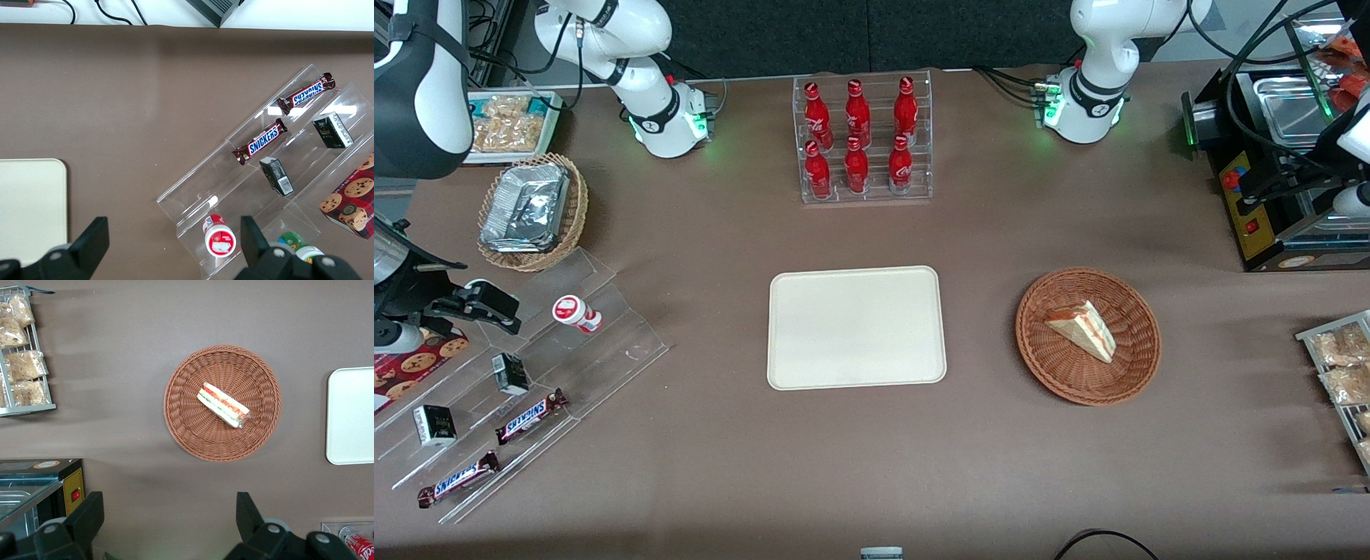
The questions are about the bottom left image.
Between point (21, 408) and point (76, 529), the one that lies farther from the camera is point (21, 408).
Between the sandwich near (225, 405) and point (39, 444), the one that lies farther from the camera is point (39, 444).
Relative to the camera, point (87, 444) sits at a depth of 64.4 centimetres.
The distance from the camera to point (242, 459) comes out to 64.1 centimetres.
